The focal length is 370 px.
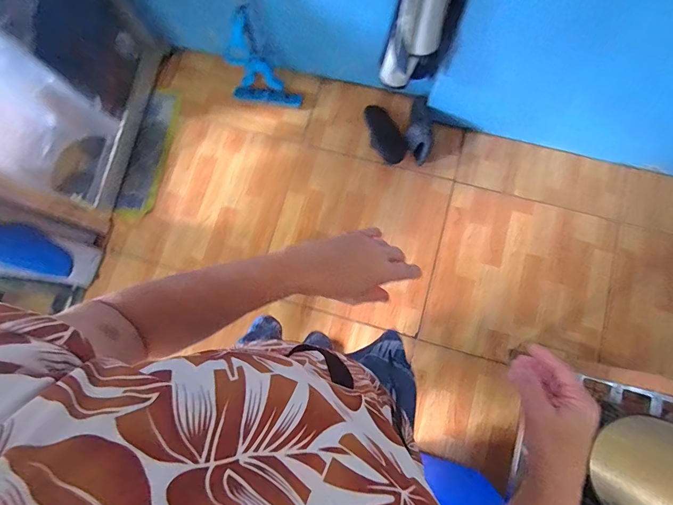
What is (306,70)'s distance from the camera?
4.892ft

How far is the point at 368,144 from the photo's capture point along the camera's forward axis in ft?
4.908

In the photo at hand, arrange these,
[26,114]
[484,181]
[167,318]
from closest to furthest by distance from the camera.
[167,318], [26,114], [484,181]

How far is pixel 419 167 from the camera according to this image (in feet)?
4.772

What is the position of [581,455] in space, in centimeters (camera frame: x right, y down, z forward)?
(23.2, 19.2, 34.7)

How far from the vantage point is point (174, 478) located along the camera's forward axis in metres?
0.166

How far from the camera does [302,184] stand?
1.490 meters

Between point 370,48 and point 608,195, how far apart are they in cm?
111.2

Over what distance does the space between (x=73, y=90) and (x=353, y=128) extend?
97.1cm

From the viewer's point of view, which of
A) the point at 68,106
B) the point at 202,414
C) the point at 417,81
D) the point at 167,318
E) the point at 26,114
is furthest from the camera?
the point at 417,81

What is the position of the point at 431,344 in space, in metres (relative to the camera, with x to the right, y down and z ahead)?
(0.345, 0.336, 1.336)

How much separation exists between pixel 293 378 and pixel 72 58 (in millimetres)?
1369

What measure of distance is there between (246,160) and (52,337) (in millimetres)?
1411

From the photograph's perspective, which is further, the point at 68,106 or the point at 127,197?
the point at 127,197

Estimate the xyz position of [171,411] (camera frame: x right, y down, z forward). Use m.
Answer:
(-0.088, 0.085, 0.195)

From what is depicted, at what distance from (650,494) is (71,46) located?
1887 millimetres

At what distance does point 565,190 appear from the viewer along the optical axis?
1457 mm

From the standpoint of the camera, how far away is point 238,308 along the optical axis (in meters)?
0.366

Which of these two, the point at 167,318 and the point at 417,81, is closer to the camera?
the point at 167,318

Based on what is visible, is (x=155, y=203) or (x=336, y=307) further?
(x=155, y=203)

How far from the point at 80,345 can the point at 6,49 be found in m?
1.103

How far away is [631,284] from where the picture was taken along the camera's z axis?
1389 millimetres

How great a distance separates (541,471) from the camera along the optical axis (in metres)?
0.343
